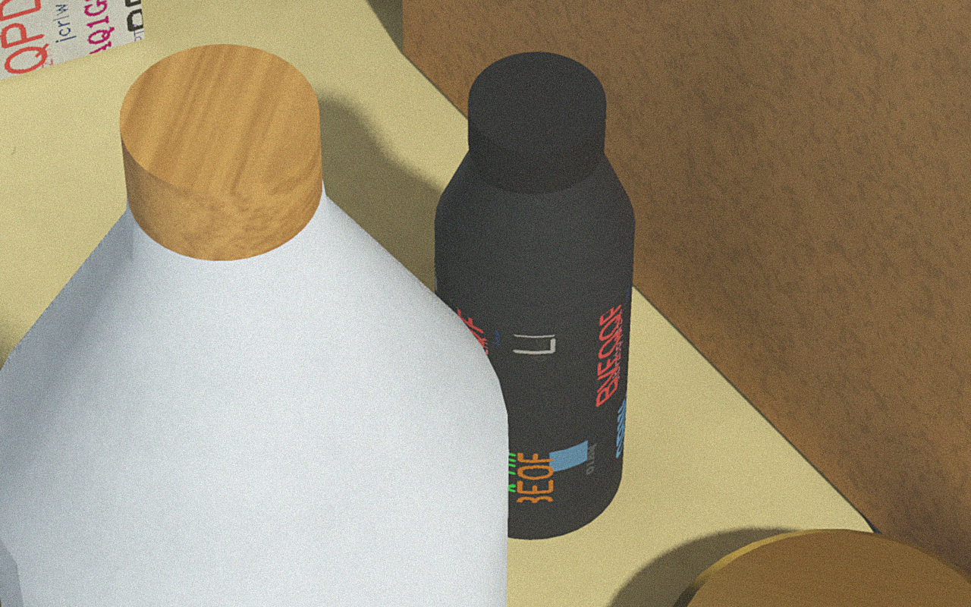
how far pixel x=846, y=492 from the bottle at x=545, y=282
0.117 m
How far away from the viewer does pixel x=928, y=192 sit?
0.802 m
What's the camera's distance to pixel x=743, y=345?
0.910 m
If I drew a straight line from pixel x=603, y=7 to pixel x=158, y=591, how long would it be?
0.326 m
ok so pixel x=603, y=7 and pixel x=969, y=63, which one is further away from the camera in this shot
pixel x=603, y=7
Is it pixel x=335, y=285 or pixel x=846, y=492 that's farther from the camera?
pixel x=846, y=492
